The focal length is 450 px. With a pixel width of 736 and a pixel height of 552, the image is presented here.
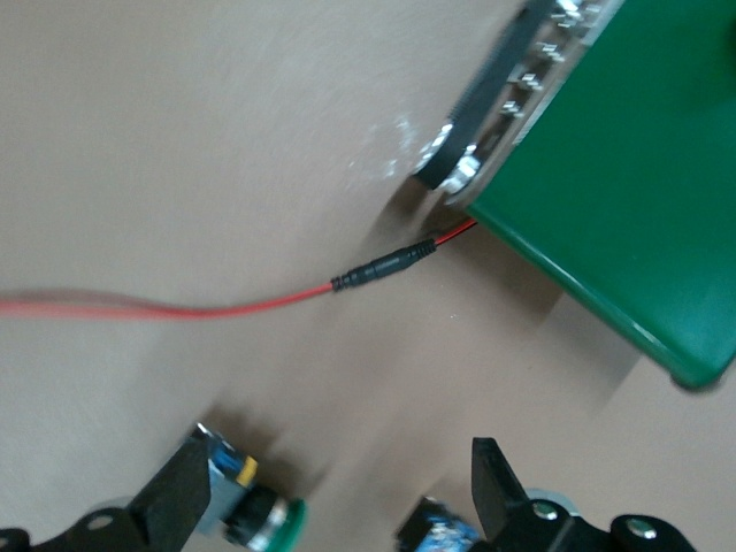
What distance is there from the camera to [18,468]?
231 mm

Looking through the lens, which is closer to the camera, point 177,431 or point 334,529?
point 177,431

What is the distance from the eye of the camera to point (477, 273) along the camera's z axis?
258mm

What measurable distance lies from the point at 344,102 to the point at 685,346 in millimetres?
206

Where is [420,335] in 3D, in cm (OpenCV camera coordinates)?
(2.8, 3.1, 25.7)

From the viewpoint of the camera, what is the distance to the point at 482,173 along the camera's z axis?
0.184m

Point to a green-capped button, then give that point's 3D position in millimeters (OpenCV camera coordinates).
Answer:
(266,520), at (-54, 123, 227)

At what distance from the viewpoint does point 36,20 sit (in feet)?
0.677

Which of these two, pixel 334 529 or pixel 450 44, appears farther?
pixel 334 529

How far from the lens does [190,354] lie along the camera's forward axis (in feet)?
0.779

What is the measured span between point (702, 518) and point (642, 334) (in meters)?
0.202

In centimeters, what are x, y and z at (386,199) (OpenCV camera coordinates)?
(0.8, -4.5, 24.4)

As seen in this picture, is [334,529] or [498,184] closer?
[498,184]

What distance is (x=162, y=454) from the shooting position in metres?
0.242

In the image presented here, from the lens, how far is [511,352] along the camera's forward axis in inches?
10.54

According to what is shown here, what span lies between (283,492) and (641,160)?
25.1 centimetres

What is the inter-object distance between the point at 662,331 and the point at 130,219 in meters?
0.264

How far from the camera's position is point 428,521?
253 mm
